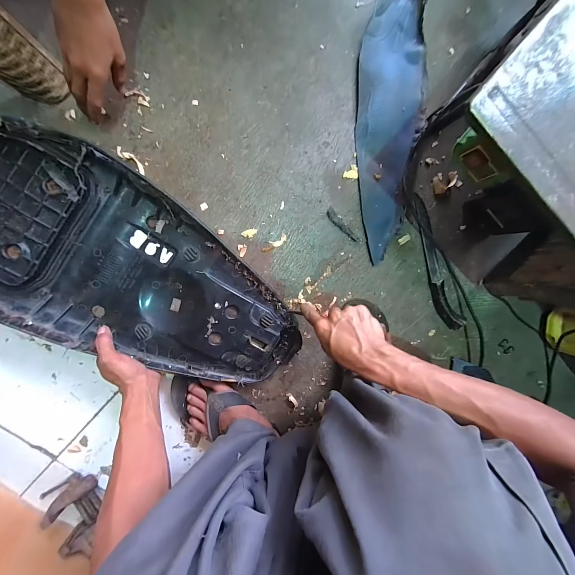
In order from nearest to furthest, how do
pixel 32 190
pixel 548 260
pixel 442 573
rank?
pixel 442 573 < pixel 32 190 < pixel 548 260

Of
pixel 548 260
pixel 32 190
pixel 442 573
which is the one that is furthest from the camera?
pixel 548 260

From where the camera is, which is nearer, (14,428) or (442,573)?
(442,573)

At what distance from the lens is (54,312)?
0.428 meters

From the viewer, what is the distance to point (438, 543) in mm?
125

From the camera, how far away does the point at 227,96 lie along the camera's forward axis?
1.496 ft

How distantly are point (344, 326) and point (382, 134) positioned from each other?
1.243ft

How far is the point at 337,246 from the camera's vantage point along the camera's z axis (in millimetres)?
514

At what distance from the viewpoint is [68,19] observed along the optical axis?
0.991 feet

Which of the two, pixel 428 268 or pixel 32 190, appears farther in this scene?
pixel 428 268

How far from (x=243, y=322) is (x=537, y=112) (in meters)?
0.479

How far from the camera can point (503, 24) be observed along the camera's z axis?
1.554 ft

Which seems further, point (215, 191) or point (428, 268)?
point (428, 268)

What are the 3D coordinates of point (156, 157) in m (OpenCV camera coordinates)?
(-0.241, -0.238, 0.463)

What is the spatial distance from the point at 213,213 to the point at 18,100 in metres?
0.367

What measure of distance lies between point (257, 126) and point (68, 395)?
2.052ft

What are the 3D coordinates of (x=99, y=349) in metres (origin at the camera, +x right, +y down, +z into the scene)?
(-0.297, 0.098, 0.399)

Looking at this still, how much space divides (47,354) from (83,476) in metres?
0.254

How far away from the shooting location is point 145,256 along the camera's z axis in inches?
17.44

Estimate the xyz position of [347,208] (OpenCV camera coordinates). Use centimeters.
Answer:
(12.0, -15.8, 50.5)

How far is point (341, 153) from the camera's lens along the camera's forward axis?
490 millimetres

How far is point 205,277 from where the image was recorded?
445 mm

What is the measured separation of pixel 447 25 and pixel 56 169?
2.433 ft
